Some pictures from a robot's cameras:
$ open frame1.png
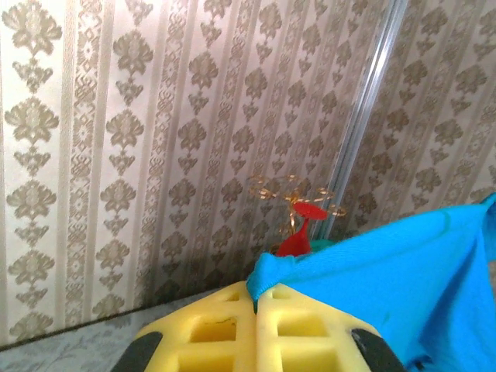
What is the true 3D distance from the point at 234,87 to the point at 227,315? About 64.9 centimetres.
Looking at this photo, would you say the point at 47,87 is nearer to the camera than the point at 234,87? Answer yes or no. Yes.
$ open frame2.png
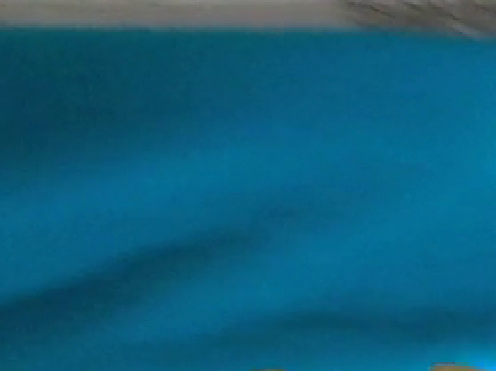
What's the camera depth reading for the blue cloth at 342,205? About 16.1 centimetres.
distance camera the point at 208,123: About 15.2 centimetres.
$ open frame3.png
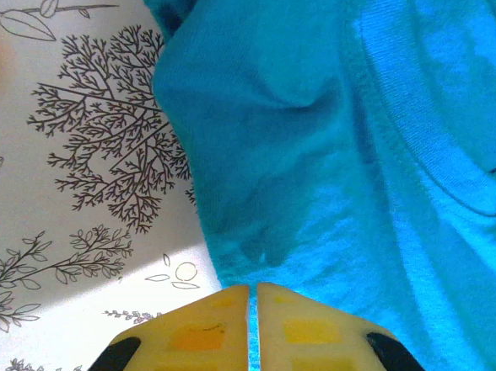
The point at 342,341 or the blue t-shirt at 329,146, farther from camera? The blue t-shirt at 329,146.
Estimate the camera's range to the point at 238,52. About 9.3 centimetres.
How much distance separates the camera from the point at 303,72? About 9.9 centimetres.
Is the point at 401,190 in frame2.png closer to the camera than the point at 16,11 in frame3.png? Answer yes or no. No.
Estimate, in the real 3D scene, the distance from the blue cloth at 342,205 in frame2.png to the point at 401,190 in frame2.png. About 1.4 centimetres.
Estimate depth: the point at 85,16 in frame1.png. About 45.8 centimetres.
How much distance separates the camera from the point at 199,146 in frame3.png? About 10.0 centimetres.
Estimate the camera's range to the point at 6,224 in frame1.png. About 49.6 centimetres.
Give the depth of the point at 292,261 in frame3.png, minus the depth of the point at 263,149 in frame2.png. -4.6 centimetres.
